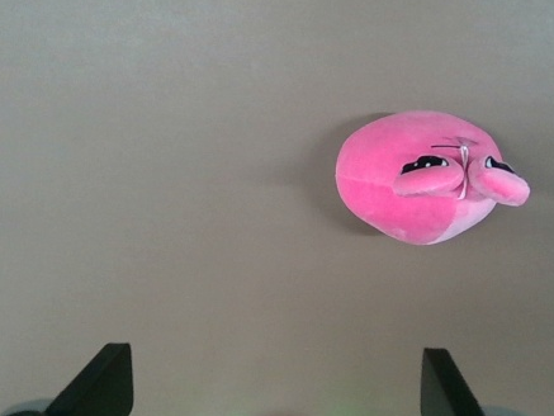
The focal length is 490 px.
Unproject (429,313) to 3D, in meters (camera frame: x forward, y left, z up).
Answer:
(0.655, -0.206, -0.143)

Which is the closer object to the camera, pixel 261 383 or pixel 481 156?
pixel 481 156

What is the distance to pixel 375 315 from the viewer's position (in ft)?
2.166

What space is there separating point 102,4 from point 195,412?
55.7 cm

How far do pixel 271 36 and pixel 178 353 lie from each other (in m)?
0.441

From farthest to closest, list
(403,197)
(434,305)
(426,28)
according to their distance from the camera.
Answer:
(434,305)
(426,28)
(403,197)

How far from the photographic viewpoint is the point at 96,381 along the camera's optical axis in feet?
0.431

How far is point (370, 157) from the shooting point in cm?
51.1

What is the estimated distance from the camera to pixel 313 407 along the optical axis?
705 millimetres

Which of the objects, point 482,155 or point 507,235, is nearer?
point 482,155

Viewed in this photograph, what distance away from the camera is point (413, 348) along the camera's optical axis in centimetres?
67.0

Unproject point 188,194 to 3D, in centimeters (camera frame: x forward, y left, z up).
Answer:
(63.3, 11.2, 1.7)

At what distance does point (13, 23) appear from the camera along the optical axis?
0.590 metres

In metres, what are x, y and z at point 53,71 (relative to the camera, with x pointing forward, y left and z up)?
(0.603, 0.269, 0.165)

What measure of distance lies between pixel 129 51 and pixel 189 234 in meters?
0.236

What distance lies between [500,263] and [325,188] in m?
0.252

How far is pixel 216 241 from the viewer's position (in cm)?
64.7

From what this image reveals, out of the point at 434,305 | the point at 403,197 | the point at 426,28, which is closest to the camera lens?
the point at 403,197

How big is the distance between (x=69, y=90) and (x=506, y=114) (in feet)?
1.751

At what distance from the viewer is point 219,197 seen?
24.83 inches

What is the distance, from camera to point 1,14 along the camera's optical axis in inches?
23.16

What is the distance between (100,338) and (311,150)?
39.0 centimetres

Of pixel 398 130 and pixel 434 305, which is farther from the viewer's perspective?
pixel 434 305
